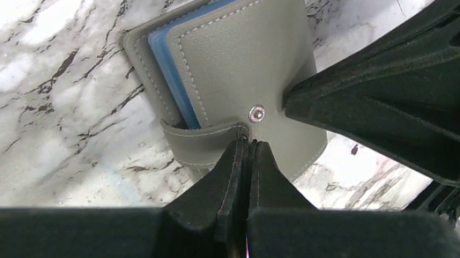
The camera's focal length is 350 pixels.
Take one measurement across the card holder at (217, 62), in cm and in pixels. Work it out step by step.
Real span ~ 7.8 cm
Opposite edges: (163, 126), (313, 58)
Apparent span = sqrt((313 - 163)**2 + (126 - 58)**2) = 165 px
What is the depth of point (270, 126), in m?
0.164
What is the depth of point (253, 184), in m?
0.095
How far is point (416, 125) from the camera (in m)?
0.142
